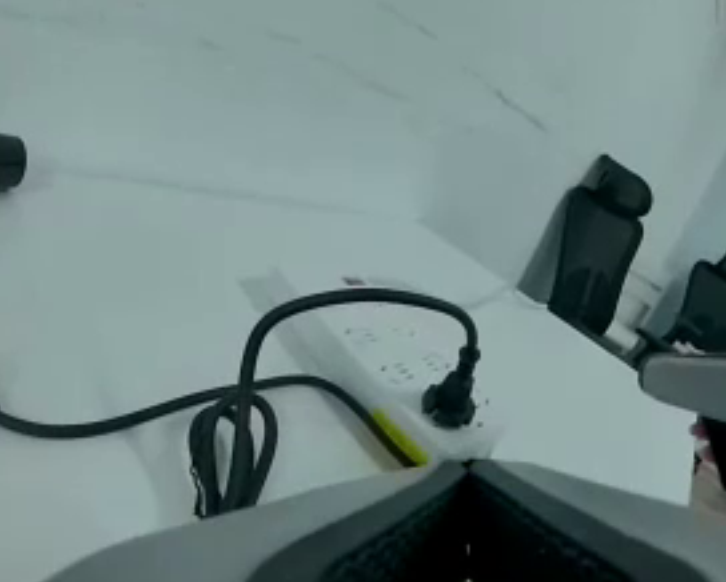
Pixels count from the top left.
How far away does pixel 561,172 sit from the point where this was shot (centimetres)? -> 107.2
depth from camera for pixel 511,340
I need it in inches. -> 17.9
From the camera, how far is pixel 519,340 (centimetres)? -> 46.4
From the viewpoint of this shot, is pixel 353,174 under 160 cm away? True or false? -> true
